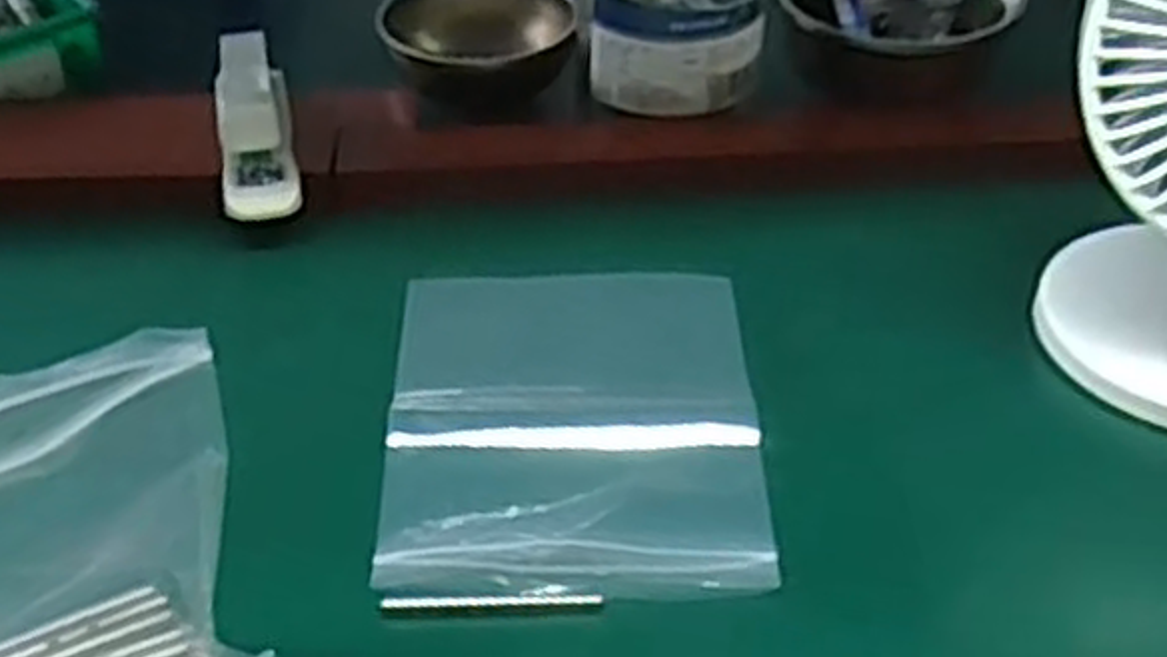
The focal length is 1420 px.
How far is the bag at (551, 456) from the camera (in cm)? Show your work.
Edges: (384, 441), (762, 441)
Physical size: about 15.8 cm
Apparent size = 762 - 384 = 378 px
Depth = focal length * physical size / apparent size = 1420 * 15.8 / 378 = 59.4 cm
